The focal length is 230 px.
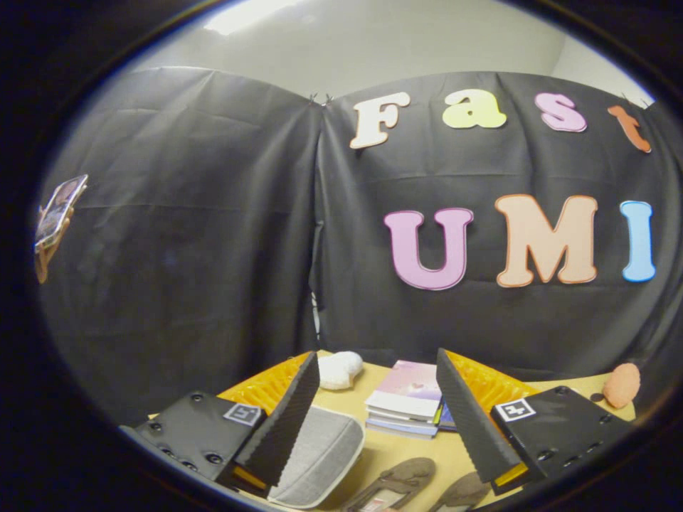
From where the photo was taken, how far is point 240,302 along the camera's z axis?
74.4 centimetres

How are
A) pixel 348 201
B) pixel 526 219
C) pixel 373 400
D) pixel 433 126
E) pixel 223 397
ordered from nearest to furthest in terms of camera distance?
pixel 223 397 < pixel 373 400 < pixel 526 219 < pixel 433 126 < pixel 348 201

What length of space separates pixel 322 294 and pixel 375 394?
60.4 cm

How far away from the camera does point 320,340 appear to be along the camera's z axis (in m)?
1.014

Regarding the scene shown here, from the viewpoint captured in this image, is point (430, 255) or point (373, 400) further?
point (430, 255)

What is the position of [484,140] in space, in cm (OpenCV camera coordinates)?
(46.2, -47.2, 59.8)

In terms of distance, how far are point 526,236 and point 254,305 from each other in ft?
3.099

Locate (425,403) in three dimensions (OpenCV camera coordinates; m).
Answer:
(0.160, 0.356, 0.372)

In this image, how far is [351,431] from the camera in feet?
0.888

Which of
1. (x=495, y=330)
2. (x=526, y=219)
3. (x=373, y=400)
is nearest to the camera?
(x=373, y=400)

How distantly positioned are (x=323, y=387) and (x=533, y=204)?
2.918 feet

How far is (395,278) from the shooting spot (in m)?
0.827

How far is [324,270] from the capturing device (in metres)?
0.985

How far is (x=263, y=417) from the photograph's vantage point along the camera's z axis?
0.066 m

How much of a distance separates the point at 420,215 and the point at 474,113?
518mm

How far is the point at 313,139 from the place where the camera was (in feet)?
3.309

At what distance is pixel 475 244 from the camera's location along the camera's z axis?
25.56 inches

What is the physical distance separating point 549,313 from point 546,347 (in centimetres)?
15.3

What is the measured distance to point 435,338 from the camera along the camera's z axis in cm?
74.4

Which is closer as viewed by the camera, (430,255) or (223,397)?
(223,397)

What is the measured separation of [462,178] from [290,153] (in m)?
0.711

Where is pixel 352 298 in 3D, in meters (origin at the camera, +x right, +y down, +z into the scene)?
(0.042, 0.196, 0.932)

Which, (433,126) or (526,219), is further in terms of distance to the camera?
(433,126)
